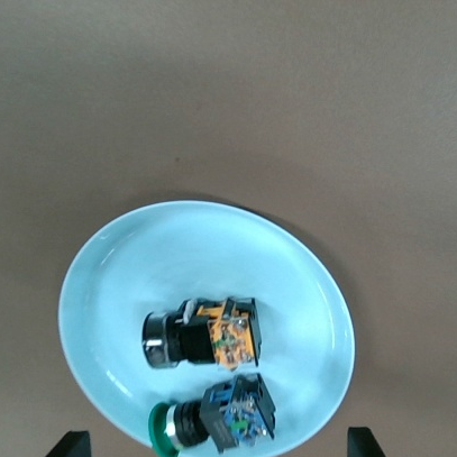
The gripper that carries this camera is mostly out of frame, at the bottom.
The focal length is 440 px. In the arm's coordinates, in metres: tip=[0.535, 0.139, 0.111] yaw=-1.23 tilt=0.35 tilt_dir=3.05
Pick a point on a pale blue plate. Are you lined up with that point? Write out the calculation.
Pale blue plate: pixel (110, 270)
Where the gripper would land: (256, 315)
Error right in the picture ≈ -0.094 m
Error up in the picture ≈ 0.019 m
Picture right, in the arm's axes = (cos(yaw), sin(yaw)) = (cos(-1.23), sin(-1.23)) = (0.334, -0.942)
Picture up, in the arm's axes = (-sin(yaw), cos(yaw)) = (0.942, 0.334)
Move = error right · picture right + error up · picture up = -0.094 · (0.334, -0.942) + 0.019 · (0.942, 0.334) = (-0.013, 0.095) m
Goal = tip + move = (0.535, 0.139) + (-0.013, 0.095) = (0.522, 0.234) m
Length of the move = √((-0.013)² + 0.095²) = 0.096 m
Lined up (within 0.02 m)? 0.096 ≥ 0.02, so no
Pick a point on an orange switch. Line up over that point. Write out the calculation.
Orange switch: pixel (218, 334)
Where the gripper would land: (256, 315)
Error right in the picture ≈ -0.021 m
Error up in the picture ≈ -0.008 m
Picture right, in the arm's axes = (cos(yaw), sin(yaw)) = (cos(-1.23), sin(-1.23)) = (0.334, -0.942)
Picture up, in the arm's axes = (-sin(yaw), cos(yaw)) = (0.942, 0.334)
Move = error right · picture right + error up · picture up = -0.021 · (0.334, -0.942) + (-0.008) · (0.942, 0.334) = (-0.015, 0.017) m
Goal = tip + move = (0.535, 0.139) + (-0.015, 0.017) = (0.520, 0.156) m
Length of the move = √((-0.015)² + 0.017²) = 0.023 m
Lined up before the move (within 0.02 m)? 0.023 ≥ 0.02, so no
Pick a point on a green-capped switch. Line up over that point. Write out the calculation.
Green-capped switch: pixel (218, 416)
Where the gripper would land: (256, 315)
Error right in the picture ≈ -0.023 m
Error up in the picture ≈ -0.066 m
Picture right, in the arm's axes = (cos(yaw), sin(yaw)) = (cos(-1.23), sin(-1.23)) = (0.334, -0.942)
Picture up, in the arm's axes = (-sin(yaw), cos(yaw)) = (0.942, 0.334)
Move = error right · picture right + error up · picture up = -0.023 · (0.334, -0.942) + (-0.066) · (0.942, 0.334) = (-0.070, 0.000) m
Goal = tip + move = (0.535, 0.139) + (-0.070, 0.000) = (0.465, 0.139) m
Length of the move = √((-0.070)² + 0.000²) = 0.070 m
Lined up before the move (within 0.02 m)? 0.070 ≥ 0.02, so no
